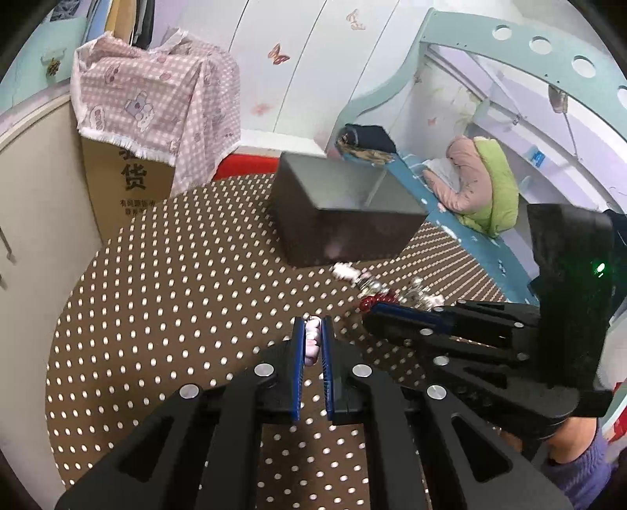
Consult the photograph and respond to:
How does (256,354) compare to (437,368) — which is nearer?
(437,368)

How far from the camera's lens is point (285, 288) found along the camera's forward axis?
0.653 feet

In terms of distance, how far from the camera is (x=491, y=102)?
4.370ft

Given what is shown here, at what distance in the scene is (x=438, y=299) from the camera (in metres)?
0.24

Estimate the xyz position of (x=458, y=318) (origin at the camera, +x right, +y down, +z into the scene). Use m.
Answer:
(0.100, 0.038, 0.145)

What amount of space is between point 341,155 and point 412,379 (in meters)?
1.42

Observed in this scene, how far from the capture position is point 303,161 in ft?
0.73

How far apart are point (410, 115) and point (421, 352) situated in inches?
73.19

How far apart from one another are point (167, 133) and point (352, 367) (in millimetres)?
721

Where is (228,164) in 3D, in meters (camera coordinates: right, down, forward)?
(-0.424, -0.486, 1.071)

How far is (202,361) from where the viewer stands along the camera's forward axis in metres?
0.14

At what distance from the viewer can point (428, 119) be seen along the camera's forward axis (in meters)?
1.48

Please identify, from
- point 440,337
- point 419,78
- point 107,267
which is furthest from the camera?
point 419,78

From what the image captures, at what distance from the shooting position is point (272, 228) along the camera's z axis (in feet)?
0.80

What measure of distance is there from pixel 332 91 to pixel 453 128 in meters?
1.12

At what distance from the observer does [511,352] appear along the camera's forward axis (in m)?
0.09

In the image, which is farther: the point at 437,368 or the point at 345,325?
the point at 345,325

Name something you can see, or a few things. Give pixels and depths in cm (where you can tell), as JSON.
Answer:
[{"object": "red beads", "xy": [370, 300]}, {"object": "bed", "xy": [470, 196], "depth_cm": 118.9}]
